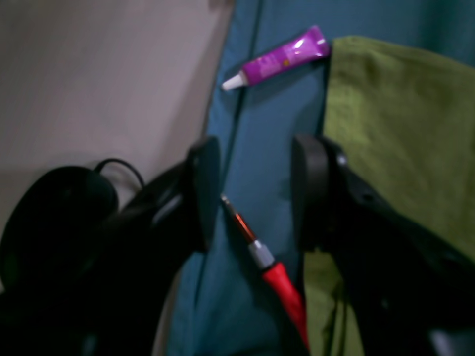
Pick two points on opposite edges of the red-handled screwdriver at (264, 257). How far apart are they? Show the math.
Physical size ≈ 10.2 cm
Endpoints: (228, 199), (306, 324)
Size in pixels = √((306 − 228)² + (324 − 199)²) = 147 px
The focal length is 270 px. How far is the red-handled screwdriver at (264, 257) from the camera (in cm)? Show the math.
Distance from the camera = focal length × physical size ÷ size in pixels = 270 × 10.2 ÷ 147 = 18.7 cm
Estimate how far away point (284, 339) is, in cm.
18.6
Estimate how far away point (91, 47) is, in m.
0.222
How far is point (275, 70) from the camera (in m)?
0.194
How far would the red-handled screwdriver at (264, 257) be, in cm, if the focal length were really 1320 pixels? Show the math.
Distance from the camera = focal length × physical size ÷ size in pixels = 1320 × 10.2 ÷ 147 = 91.6 cm
